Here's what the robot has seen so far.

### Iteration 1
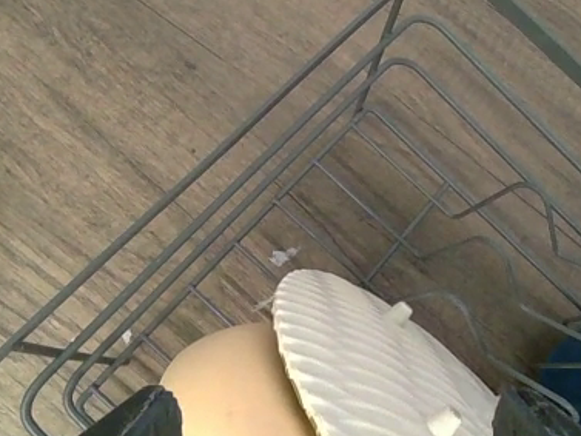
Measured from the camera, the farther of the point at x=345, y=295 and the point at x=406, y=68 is the point at x=406, y=68.

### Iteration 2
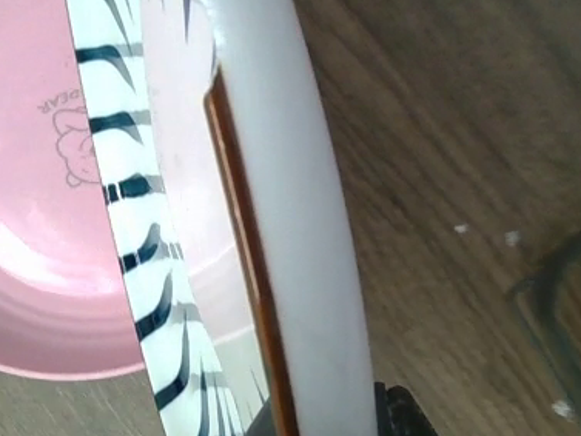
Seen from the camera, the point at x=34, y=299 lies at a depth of 27.1 cm.
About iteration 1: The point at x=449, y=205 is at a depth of 34.1 cm.
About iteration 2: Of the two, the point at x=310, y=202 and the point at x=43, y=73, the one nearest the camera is the point at x=310, y=202.
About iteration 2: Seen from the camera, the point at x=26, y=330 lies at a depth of 26.5 cm.
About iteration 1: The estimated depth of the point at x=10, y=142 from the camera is 30.7 cm.
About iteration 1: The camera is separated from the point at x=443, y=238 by 33.6 cm.
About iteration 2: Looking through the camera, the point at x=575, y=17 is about 26.2 cm away.
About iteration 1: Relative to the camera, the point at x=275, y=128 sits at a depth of 33.3 cm.
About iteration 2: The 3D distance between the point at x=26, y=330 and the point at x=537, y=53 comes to 25.5 cm.
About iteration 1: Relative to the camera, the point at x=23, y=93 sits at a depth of 31.4 cm.
